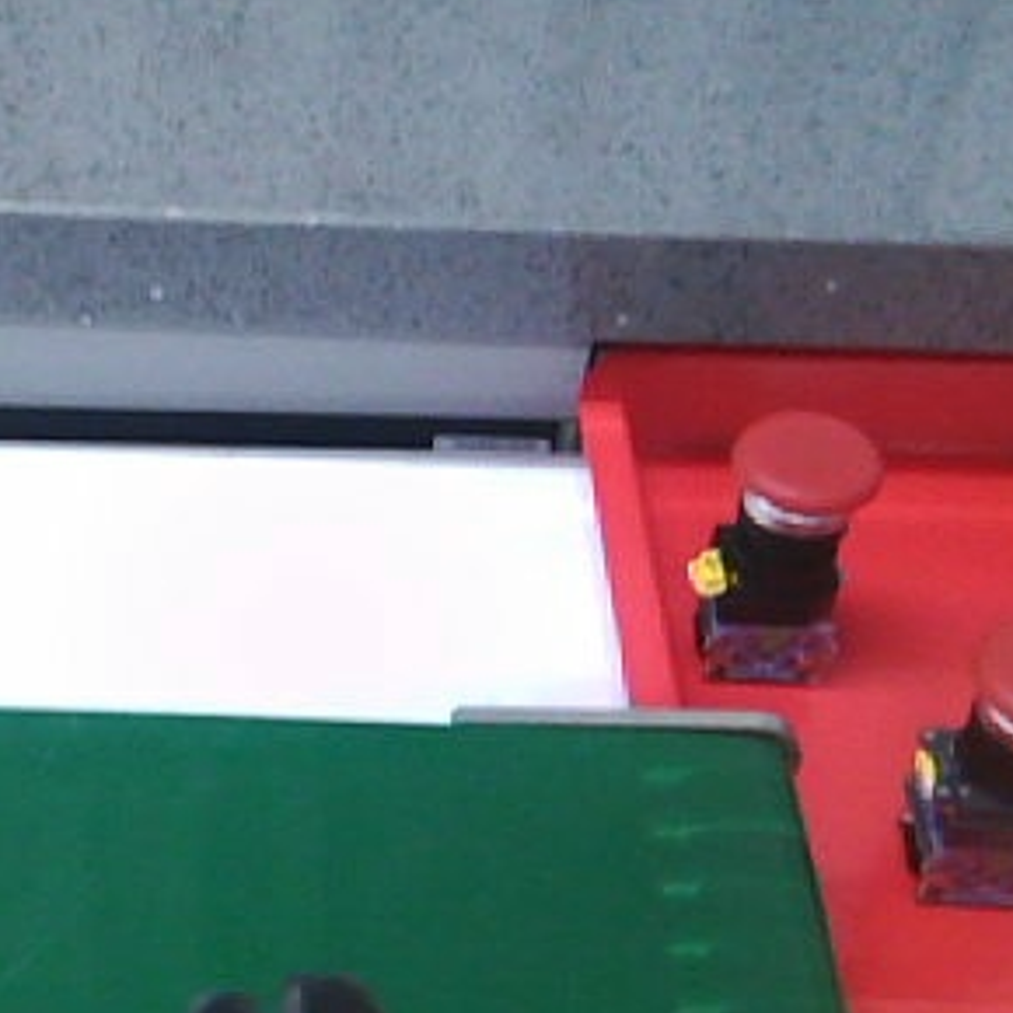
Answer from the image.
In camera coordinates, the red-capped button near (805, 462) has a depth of 44.5 cm.
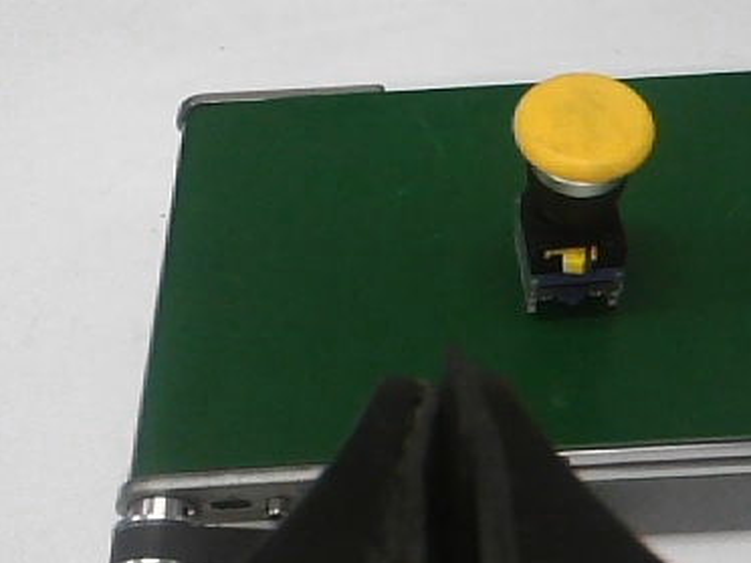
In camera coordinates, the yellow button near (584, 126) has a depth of 26.1 cm.
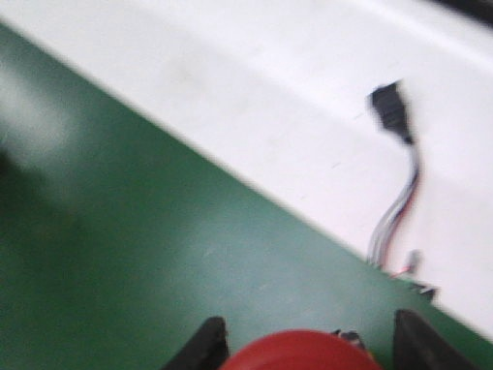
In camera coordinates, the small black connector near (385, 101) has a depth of 29.4 cm.
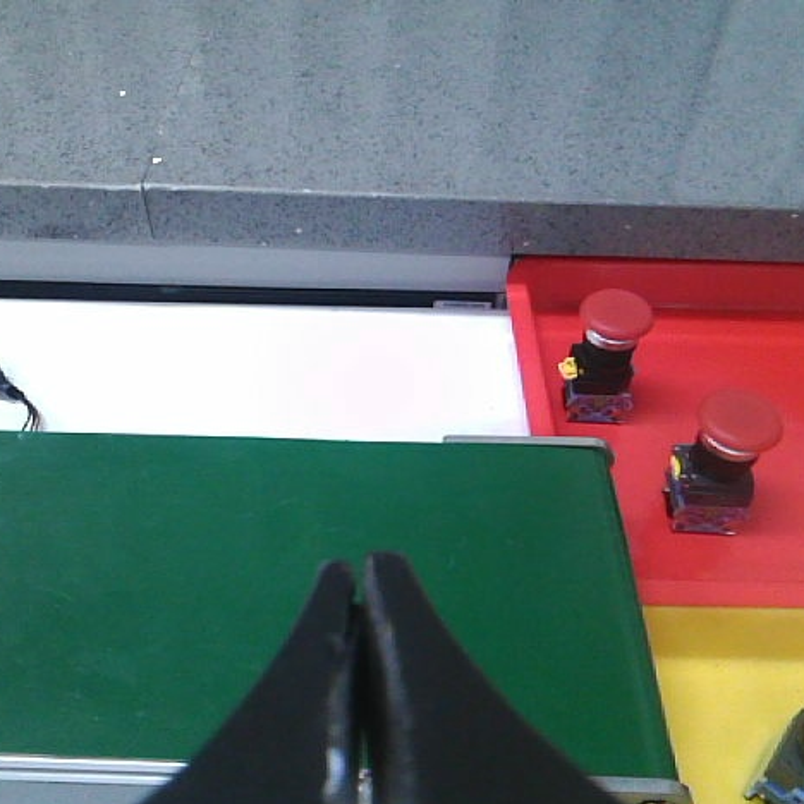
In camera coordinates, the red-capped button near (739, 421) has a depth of 39.5 cm.
